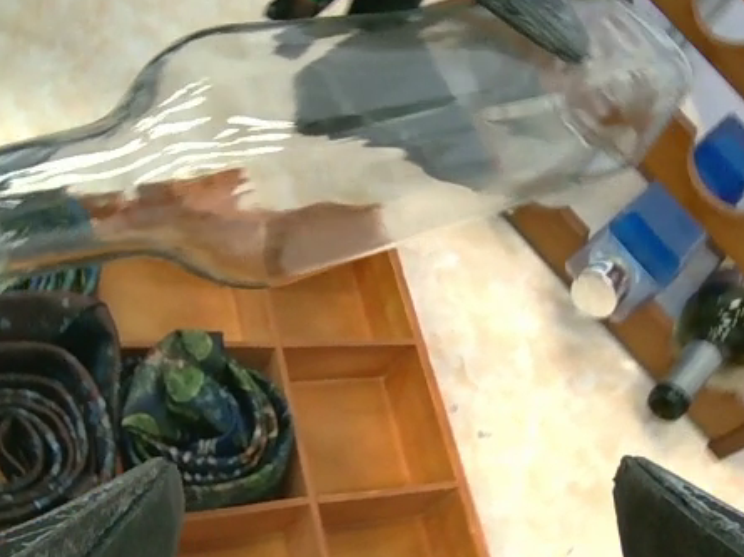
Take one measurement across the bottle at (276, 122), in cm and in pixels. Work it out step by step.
Real size ~ 6.4 cm
Endpoints: (254, 24), (311, 272)
Size in pixels = sqrt((311 - 254)**2 + (272 - 24)**2) = 254 px
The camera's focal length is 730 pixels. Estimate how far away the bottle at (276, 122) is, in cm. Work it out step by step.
Depth = focal length * real size / size in pixels = 730 * 6.4 / 254 = 18.4 cm
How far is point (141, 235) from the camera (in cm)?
16.7
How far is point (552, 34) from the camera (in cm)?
22.4
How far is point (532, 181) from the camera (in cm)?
23.9
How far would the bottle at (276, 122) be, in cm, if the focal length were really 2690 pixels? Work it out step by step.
Depth = focal length * real size / size in pixels = 2690 * 6.4 / 254 = 67.8 cm
